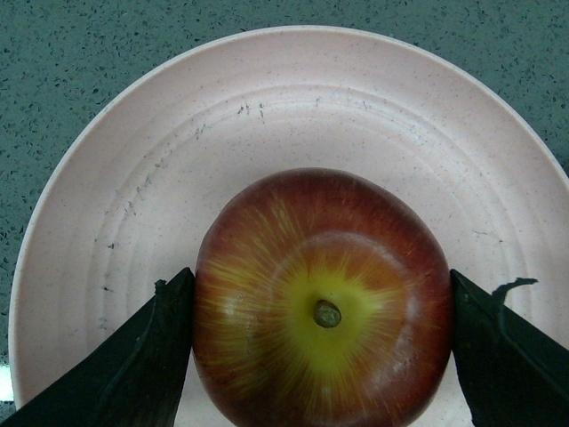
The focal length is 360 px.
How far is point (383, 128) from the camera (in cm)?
16.6
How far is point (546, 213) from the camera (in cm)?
14.9
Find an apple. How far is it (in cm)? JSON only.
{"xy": [323, 315], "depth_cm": 8.2}
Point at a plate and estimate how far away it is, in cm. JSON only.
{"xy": [250, 106], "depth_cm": 15.9}
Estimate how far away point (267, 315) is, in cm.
8.2
